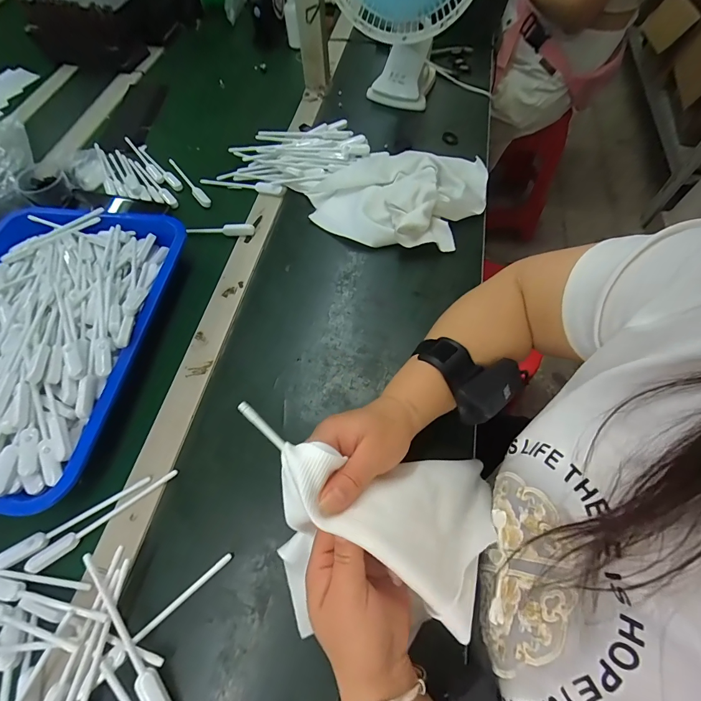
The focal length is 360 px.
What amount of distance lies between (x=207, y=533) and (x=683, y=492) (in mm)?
354

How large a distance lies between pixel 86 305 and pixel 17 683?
0.342 m

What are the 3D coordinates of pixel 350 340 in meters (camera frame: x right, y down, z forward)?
(0.000, -0.012, 0.422)

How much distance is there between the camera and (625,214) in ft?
4.818

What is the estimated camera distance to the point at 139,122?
2.127 ft

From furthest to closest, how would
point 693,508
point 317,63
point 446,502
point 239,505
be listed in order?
point 317,63 > point 239,505 > point 446,502 > point 693,508

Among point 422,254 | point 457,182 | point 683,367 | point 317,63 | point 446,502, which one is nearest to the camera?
point 683,367

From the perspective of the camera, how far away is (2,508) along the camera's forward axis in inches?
12.26

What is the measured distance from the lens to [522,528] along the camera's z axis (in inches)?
10.60

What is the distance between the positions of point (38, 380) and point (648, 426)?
510 mm

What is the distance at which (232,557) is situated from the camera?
1.056 ft

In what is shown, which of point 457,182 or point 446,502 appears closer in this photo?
point 446,502

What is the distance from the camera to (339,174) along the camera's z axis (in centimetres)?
54.3

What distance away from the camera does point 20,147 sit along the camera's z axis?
59.4 centimetres

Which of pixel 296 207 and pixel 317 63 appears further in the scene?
pixel 317 63

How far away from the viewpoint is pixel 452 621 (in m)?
0.238

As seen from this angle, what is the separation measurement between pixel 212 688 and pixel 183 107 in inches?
33.22

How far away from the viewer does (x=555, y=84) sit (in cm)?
93.0

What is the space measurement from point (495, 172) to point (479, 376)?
4.316ft

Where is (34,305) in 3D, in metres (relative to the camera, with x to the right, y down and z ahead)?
(-0.352, -0.050, 0.396)

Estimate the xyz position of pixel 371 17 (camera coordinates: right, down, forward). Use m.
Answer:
(0.032, -0.513, 0.547)

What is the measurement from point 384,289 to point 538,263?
0.174 m

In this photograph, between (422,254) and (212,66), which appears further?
(212,66)
